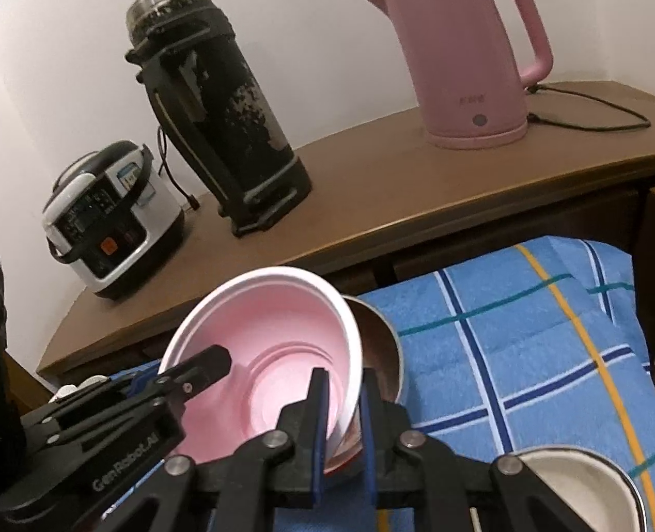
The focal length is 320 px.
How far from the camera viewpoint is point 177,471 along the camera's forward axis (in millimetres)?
60

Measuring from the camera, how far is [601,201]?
243mm

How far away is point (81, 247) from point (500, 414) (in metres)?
0.51

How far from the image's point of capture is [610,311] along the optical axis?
0.19m

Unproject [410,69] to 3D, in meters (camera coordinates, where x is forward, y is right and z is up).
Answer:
(0.330, 0.099, 0.247)

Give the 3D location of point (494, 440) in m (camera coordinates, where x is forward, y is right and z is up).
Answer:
(0.146, 0.098, -0.101)

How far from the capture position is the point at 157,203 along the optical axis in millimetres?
417

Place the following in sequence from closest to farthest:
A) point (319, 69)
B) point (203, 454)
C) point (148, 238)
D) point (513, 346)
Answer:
1. point (203, 454)
2. point (513, 346)
3. point (148, 238)
4. point (319, 69)

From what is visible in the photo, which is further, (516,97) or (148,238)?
(148,238)

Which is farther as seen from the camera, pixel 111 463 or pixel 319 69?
pixel 319 69

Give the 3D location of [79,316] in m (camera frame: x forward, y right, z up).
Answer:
(0.498, -0.511, -0.086)

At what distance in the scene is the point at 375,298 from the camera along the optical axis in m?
0.27

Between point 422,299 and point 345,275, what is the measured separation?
0.08m

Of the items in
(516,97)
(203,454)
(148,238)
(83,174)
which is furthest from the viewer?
(148,238)

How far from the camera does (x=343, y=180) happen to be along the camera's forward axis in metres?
0.39

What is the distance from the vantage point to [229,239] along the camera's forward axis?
38.9 cm

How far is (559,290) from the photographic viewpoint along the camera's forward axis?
0.19 metres

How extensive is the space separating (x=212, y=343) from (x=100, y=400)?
0.08 m

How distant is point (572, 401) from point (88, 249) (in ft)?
1.78

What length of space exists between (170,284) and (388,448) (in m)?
0.37

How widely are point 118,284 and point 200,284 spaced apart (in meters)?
0.18

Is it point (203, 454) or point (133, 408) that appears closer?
point (133, 408)

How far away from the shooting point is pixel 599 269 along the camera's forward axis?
8.14 inches
